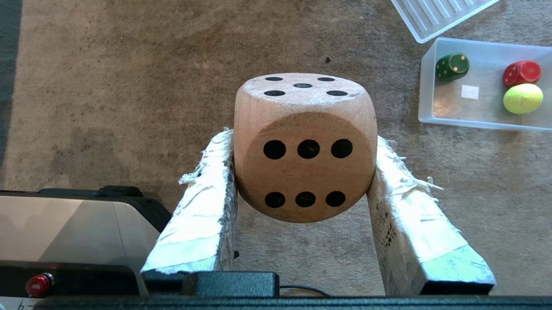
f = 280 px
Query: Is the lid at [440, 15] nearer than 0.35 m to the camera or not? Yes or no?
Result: No
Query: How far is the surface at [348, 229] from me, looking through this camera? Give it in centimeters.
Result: 64.8 cm
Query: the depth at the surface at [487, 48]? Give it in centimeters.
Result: 61.8 cm
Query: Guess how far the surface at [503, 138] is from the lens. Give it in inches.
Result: 26.1 in
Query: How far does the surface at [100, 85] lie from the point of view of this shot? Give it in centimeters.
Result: 67.2 cm
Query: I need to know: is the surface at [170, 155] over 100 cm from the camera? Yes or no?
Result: No
